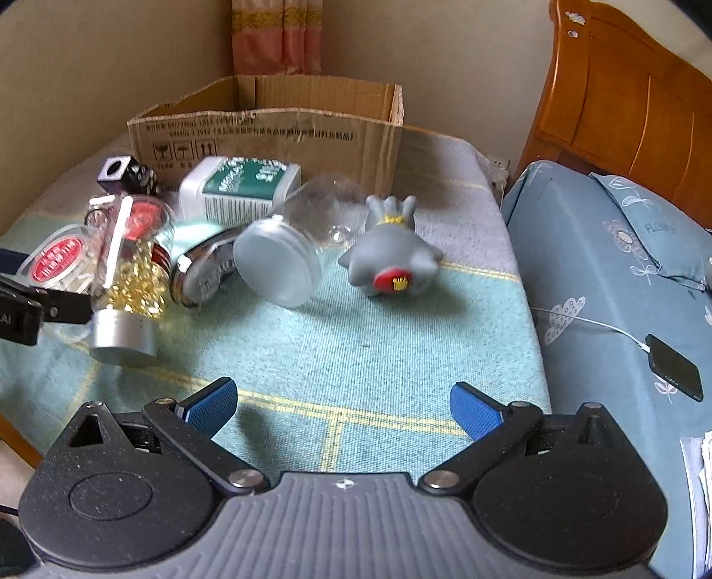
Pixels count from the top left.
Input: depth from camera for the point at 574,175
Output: 74.1 centimetres
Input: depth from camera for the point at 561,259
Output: 58.2 centimetres
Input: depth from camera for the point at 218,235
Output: 18.3 centimetres
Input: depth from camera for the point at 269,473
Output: 13.2 centimetres
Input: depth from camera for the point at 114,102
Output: 40.5 centimetres
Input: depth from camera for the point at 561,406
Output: 45.8 centimetres
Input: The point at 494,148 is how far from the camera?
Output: 99.8 centimetres
